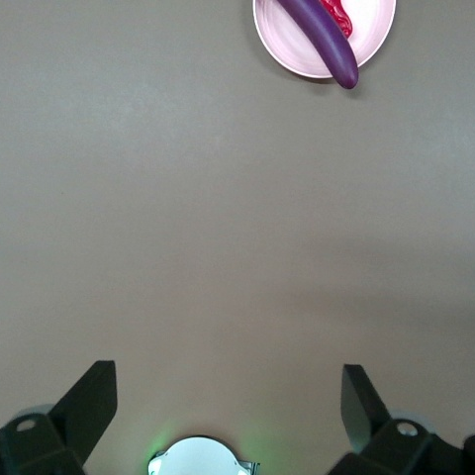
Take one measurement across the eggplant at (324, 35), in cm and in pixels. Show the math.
Physical size ≈ 4.0 cm
Edges: (313, 45), (338, 26)
Size in pixels = √((338 − 313)² + (45 − 26)²) = 31 px
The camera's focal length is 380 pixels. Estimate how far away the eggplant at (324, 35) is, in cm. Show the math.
Depth = focal length × physical size / size in pixels = 380 × 4.0 / 31 = 49.0 cm
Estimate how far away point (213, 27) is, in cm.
56.8
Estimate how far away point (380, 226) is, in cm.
61.5
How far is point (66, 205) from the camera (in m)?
0.627
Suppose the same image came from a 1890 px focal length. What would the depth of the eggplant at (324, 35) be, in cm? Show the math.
Depth = focal length × physical size / size in pixels = 1890 × 4.0 / 31 = 243.9 cm
